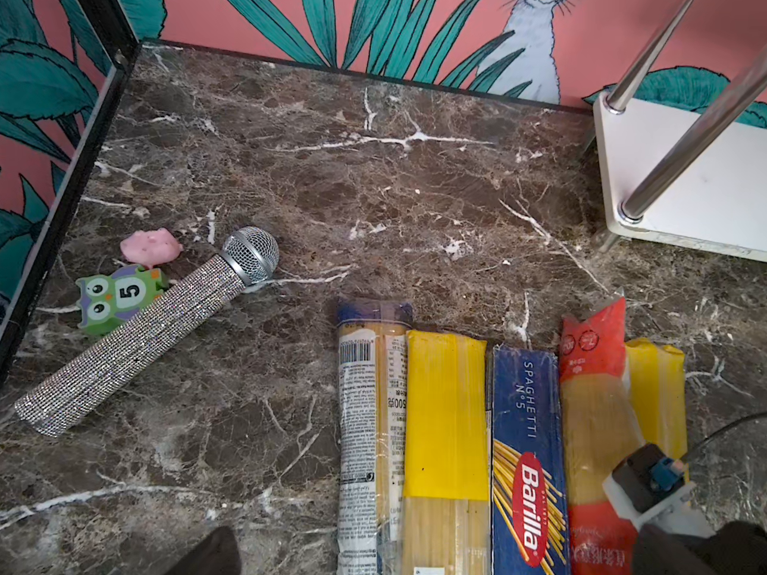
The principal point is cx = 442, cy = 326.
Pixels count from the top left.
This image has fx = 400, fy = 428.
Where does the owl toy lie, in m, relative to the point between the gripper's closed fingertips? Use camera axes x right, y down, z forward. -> (-0.291, -0.069, 0.272)
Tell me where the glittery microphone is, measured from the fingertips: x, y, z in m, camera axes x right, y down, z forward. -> (-0.291, 0.013, 0.217)
